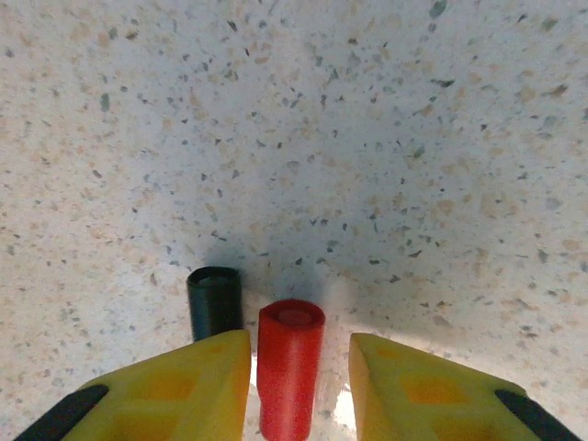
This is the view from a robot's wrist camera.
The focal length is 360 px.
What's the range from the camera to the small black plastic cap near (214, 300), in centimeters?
about 9.7 cm

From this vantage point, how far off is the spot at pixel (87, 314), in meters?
about 0.127 m

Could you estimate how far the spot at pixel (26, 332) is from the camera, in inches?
about 5.4 in

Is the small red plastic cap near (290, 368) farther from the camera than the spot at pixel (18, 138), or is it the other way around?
the spot at pixel (18, 138)

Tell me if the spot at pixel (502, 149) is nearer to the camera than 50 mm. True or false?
false

